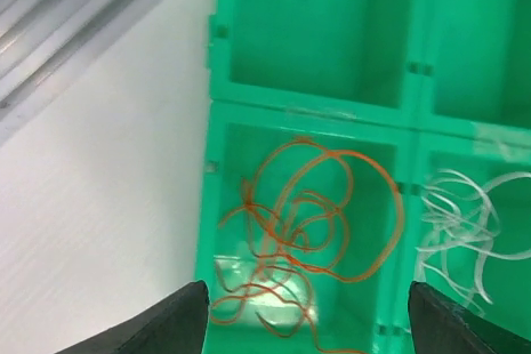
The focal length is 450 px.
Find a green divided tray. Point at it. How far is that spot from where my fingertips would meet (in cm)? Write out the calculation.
Where the fingertips would meet: at (307, 290), depth ≈ 14.9 cm
Green divided tray: at (318, 34), depth ≈ 31.8 cm
Forward = object depth − fingertip depth = 31.8 − 14.9 = 16.9 cm
Right of the fingertips ≈ 0.6 cm
Down from the fingertips ≈ -16.2 cm
Total distance = √(forward² + right² + down²) = √(16.9² + 0.6² + (-16.2)²) = 23.4 cm
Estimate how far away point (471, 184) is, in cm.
30.1
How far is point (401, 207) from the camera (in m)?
0.27
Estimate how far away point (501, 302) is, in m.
0.34
